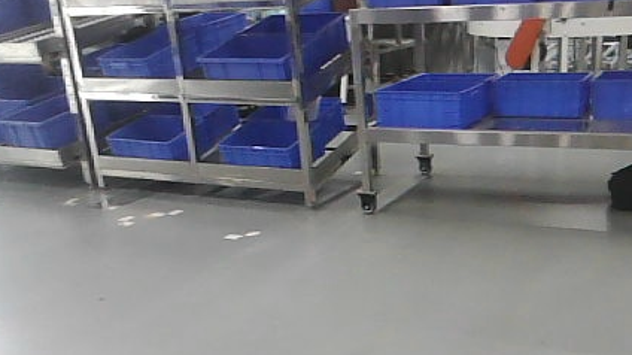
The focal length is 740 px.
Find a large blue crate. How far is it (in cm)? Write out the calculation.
Location: (520, 93)
Endpoints: (494, 94), (589, 94)
Size in the image = 589 - 494 = 95 px
True size ≈ 39.1 cm
Depth = focal length * true size / size in the image = 740 * 39.1 / 95 = 304.6 cm
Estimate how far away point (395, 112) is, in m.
3.018
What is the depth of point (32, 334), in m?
2.182
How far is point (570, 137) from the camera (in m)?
2.778
